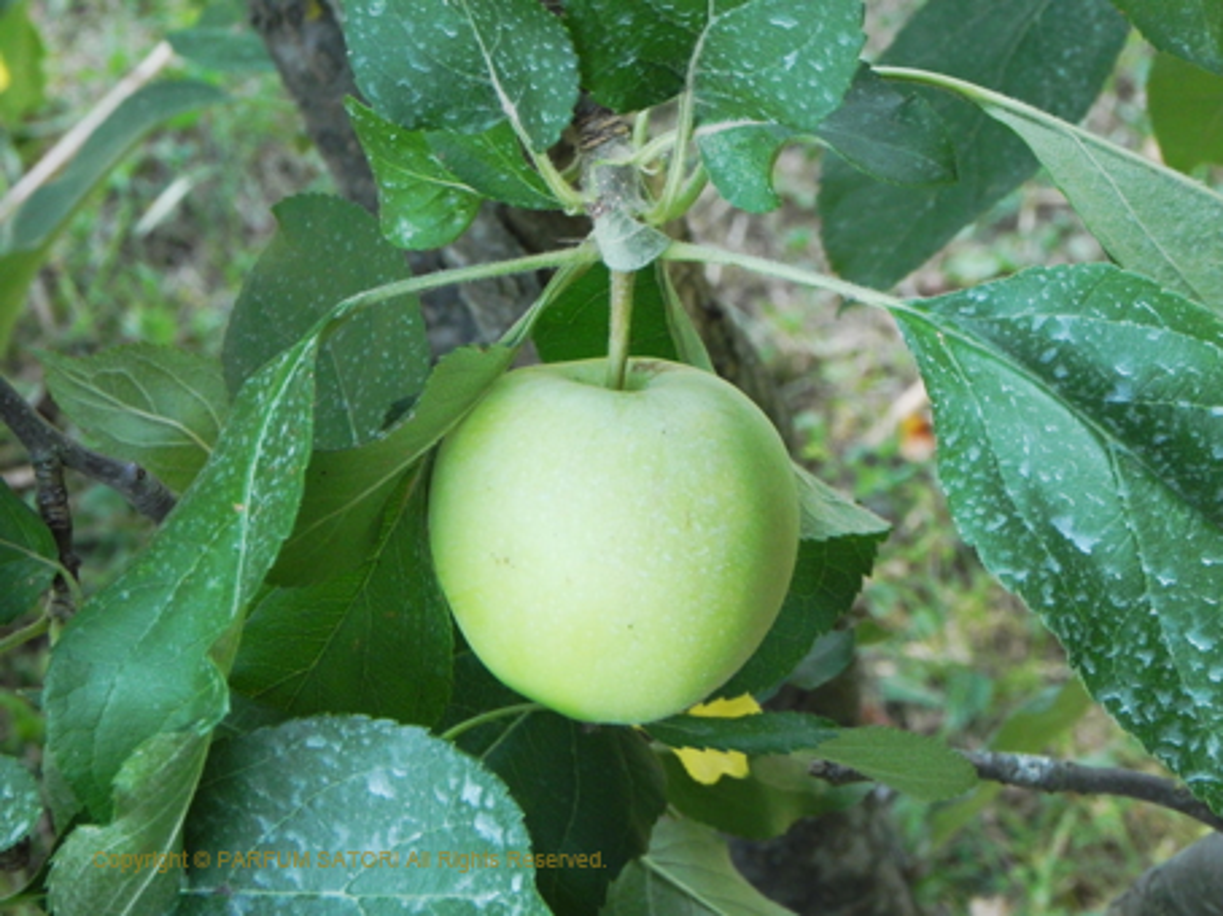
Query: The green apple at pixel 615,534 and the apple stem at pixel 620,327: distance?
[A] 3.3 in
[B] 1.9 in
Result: B
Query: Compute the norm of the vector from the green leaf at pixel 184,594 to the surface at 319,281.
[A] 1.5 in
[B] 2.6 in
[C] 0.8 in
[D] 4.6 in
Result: D
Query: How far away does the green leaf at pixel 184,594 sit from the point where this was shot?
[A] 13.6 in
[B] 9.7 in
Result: A
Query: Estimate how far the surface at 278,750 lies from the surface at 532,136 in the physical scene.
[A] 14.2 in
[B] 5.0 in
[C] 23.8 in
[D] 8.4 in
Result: B
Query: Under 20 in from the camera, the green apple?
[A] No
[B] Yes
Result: B
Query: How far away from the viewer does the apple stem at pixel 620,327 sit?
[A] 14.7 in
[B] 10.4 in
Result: A
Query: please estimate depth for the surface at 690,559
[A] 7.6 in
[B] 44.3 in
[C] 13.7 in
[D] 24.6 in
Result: C
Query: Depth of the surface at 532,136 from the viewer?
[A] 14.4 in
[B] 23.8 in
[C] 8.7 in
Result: A
